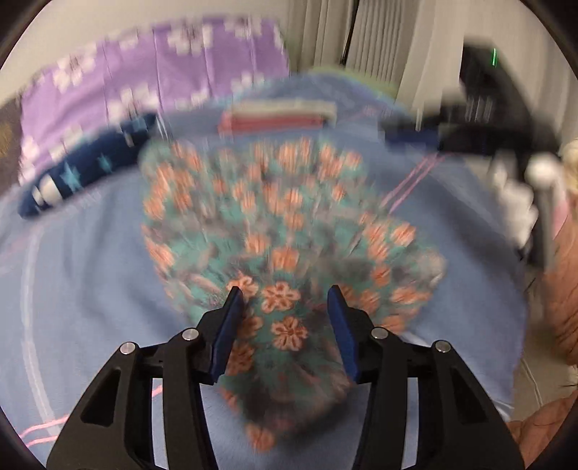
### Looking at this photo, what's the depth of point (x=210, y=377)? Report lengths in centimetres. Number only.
6.0

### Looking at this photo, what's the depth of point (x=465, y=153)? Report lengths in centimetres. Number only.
15.9

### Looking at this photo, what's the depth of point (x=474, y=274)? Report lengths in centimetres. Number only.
18.5

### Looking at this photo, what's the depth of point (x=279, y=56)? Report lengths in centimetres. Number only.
95.0

